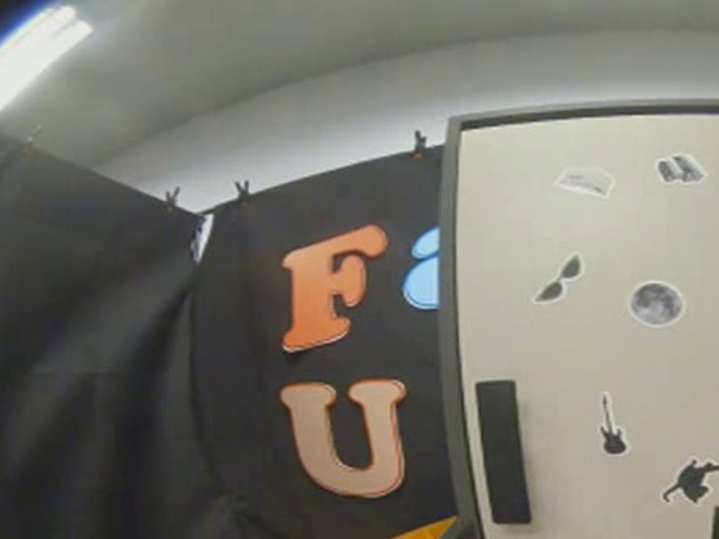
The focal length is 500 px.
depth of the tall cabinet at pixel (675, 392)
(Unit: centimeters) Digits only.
32.8
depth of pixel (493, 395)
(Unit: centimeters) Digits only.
37.5
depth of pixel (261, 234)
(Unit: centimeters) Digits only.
133.0
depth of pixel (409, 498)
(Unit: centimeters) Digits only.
82.1
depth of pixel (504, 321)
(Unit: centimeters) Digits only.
41.9
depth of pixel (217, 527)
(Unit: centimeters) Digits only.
95.7
